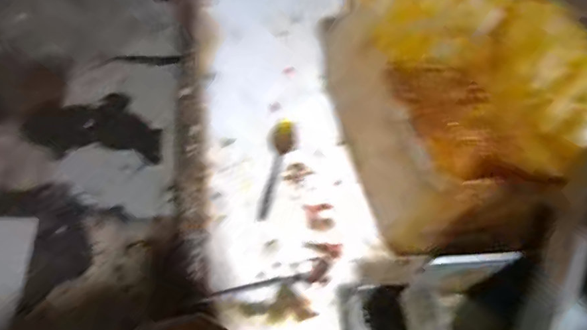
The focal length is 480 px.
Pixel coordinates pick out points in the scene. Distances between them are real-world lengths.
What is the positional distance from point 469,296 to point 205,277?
30.3 centimetres

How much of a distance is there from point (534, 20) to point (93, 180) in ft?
5.274

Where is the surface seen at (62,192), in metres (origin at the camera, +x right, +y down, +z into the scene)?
(-0.862, 0.105, 1.689)

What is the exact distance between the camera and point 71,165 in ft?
5.976

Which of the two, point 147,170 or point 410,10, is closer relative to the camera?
point 410,10

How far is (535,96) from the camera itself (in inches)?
29.46

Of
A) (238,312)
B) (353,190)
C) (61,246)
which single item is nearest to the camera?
(238,312)

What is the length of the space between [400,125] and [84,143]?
5.167ft

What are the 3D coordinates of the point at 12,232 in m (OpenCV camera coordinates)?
(-1.031, 0.248, 1.646)

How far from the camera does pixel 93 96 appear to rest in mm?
2090

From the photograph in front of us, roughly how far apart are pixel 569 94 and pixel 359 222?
331 millimetres

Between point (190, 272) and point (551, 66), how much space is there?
0.583 meters

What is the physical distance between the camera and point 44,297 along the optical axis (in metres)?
1.500

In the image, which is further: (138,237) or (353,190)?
(138,237)

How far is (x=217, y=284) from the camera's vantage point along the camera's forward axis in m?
0.589

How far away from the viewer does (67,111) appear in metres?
1.848

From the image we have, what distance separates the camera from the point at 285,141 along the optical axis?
0.726 metres

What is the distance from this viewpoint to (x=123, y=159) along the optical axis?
6.032 ft

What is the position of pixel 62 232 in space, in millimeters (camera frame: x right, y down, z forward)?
(-785, 229, 1543)

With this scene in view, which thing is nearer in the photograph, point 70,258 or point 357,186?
point 357,186

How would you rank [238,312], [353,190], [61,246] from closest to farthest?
[238,312] < [353,190] < [61,246]

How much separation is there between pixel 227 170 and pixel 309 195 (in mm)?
124

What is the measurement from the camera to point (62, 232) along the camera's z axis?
1.543m
